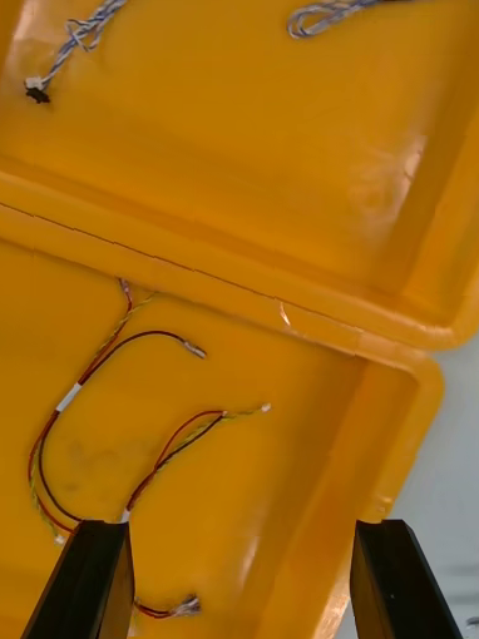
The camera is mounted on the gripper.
Prompt: need distance the spot at [380, 189] to the spot at [251, 632]
In inches, please.
Response: Estimated: 13.4 inches.

Prompt: What is the distance between the camera and the spot at [3, 196]? In inches, please.
Response: That's 9.3 inches.

Prompt: How far is the spot at [84, 281] away from the spot at [176, 176]? In inches, please.
Response: I'd say 3.4 inches.

Prompt: Please report the distance between the lens and the spot at [84, 281]. In inches, please.
Response: The camera is 12.3 inches from the spot at [84, 281].

Prompt: Looking at this photo, what's the depth of the spot at [380, 189]? In inches, please.
Response: I'd say 12.5 inches.

